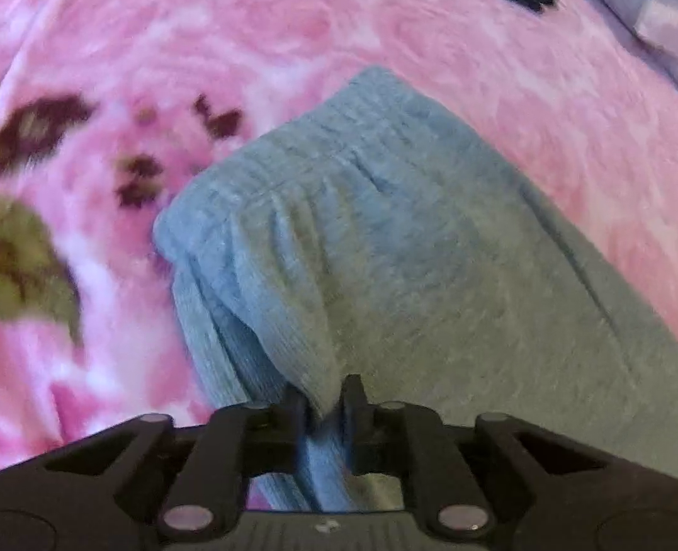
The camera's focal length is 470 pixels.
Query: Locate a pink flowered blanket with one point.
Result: x=277, y=26
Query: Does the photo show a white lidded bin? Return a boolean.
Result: false
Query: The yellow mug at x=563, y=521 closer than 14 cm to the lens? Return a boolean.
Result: no yellow mug in this image
